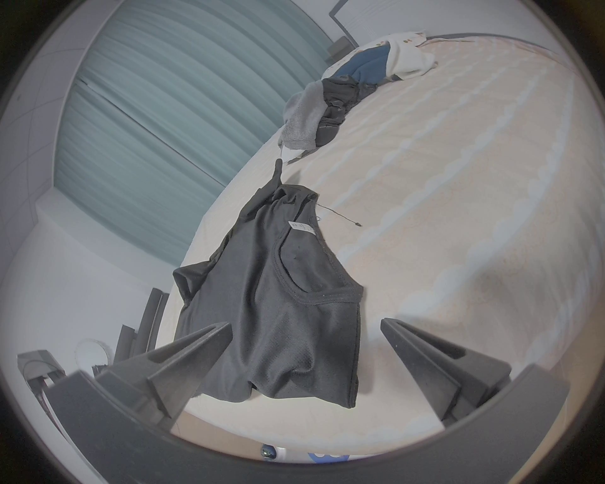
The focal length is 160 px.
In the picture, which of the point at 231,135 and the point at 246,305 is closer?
the point at 246,305

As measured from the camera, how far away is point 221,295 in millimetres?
297

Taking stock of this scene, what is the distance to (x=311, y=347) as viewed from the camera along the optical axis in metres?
0.123

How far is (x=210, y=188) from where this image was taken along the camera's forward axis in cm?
153.1

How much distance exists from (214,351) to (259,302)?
0.127 metres

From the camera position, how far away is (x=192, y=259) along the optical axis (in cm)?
74.1

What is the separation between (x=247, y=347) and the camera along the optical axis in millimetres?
164

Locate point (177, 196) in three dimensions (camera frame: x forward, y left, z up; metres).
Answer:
(1.489, 1.358, 0.506)

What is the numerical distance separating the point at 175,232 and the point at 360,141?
7.619ft

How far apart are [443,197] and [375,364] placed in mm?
143

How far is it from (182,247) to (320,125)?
2.393m

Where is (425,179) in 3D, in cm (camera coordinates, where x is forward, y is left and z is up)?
(13.0, -12.1, 6.1)

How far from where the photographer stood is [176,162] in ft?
4.140

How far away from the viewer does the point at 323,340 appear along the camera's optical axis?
0.378ft

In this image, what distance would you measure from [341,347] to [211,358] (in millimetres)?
84

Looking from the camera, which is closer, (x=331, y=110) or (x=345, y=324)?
(x=345, y=324)

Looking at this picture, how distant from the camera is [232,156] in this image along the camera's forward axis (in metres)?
1.381

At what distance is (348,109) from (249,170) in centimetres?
64.3

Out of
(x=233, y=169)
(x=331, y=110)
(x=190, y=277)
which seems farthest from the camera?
(x=233, y=169)

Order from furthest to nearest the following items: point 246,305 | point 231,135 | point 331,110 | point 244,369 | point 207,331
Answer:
1. point 231,135
2. point 331,110
3. point 246,305
4. point 244,369
5. point 207,331

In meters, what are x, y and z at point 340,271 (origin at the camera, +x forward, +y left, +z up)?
(0.148, -0.036, -0.027)

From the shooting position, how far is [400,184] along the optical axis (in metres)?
0.150

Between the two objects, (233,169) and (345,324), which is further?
(233,169)
